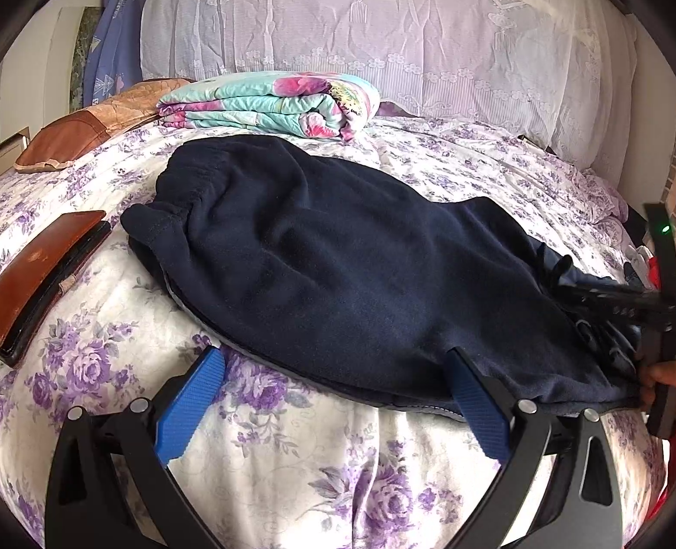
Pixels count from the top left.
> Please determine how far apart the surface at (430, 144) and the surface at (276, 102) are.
Approx. 16 inches.
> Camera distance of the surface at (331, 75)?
Approx. 20 inches.
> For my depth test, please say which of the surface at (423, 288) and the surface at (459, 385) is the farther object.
The surface at (423, 288).
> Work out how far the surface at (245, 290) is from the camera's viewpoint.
Approx. 5 inches.
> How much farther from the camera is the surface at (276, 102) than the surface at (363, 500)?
Approx. 12 inches.
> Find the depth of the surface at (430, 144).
Approx. 23 inches.
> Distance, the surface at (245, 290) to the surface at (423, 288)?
Approx. 4 inches.
